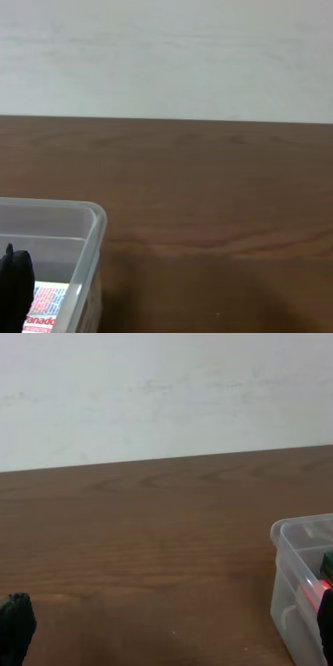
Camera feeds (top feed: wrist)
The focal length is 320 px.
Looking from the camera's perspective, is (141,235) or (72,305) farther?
(141,235)

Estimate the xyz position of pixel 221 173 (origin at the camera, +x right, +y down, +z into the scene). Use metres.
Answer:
(0.079, 0.010, 0.455)

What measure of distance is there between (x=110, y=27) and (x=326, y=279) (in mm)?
473

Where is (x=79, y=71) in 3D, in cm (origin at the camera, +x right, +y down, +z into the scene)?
(-15.1, -16.6, 56.6)

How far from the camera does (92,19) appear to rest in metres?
0.520

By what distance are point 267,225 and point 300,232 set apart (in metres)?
0.037

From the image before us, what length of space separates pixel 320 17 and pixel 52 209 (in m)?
0.504

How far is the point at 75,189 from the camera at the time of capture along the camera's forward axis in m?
0.428

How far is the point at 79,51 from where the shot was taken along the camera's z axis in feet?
1.796

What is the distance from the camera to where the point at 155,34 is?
1.724ft

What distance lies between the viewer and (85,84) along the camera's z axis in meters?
0.577

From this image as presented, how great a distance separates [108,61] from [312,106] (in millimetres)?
378

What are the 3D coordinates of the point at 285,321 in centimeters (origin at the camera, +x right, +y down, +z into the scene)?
(10.0, 13.1, 26.2)

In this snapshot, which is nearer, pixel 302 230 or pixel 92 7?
pixel 302 230

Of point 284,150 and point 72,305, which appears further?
point 284,150

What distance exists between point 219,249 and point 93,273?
0.162 metres

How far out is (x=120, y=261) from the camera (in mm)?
324

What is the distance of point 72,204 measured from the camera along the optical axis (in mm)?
243

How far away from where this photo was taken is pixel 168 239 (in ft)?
1.141

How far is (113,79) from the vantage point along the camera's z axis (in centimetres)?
56.9

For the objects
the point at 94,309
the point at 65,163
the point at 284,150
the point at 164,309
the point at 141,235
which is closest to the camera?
the point at 94,309

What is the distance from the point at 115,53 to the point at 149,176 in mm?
233

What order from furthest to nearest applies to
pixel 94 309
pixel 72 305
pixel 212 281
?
pixel 212 281
pixel 94 309
pixel 72 305
